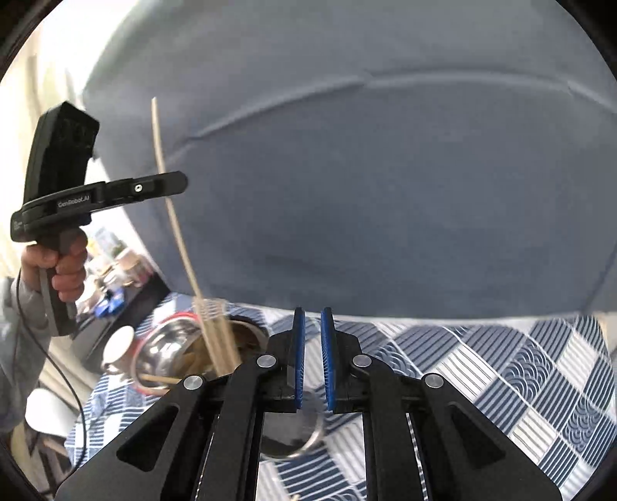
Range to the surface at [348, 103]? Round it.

17cm.

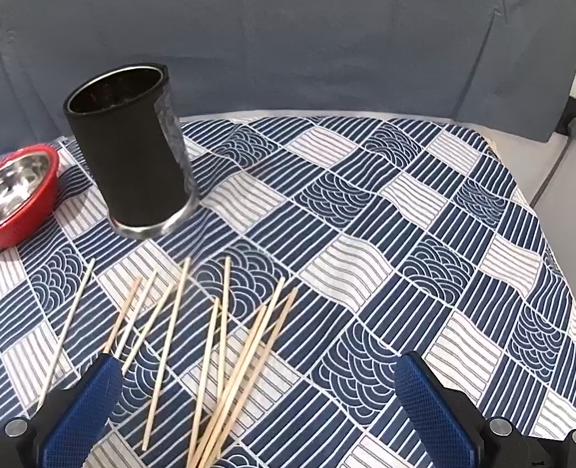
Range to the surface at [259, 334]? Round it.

28cm.

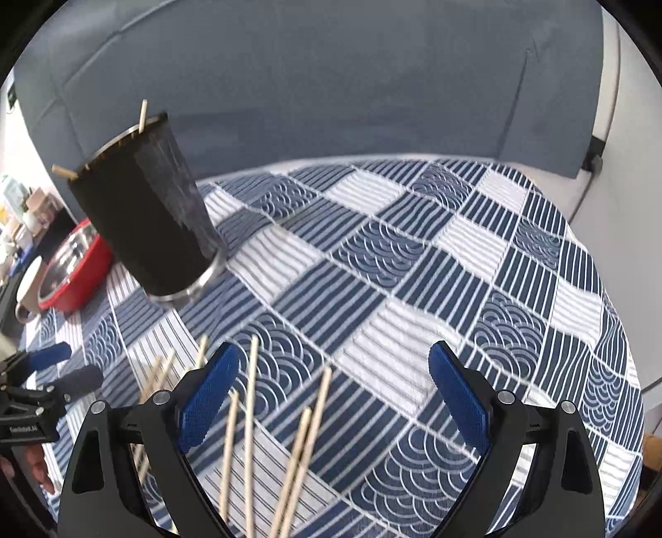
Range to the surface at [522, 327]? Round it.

18cm.

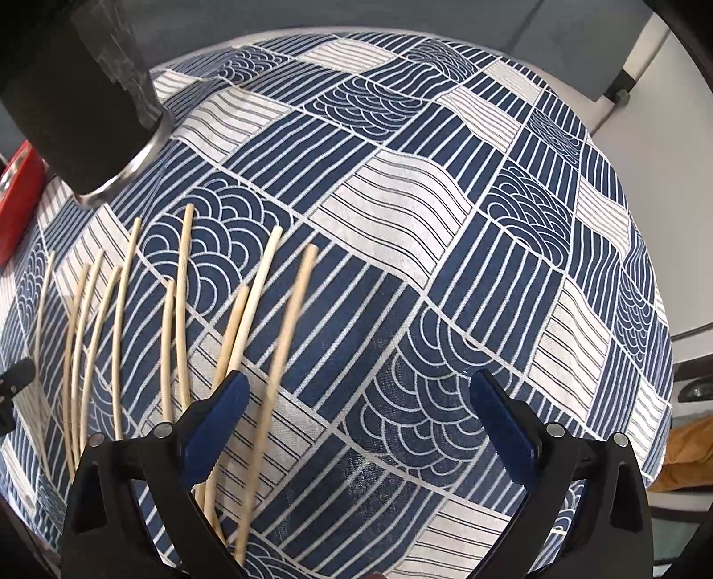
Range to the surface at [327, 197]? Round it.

14cm.

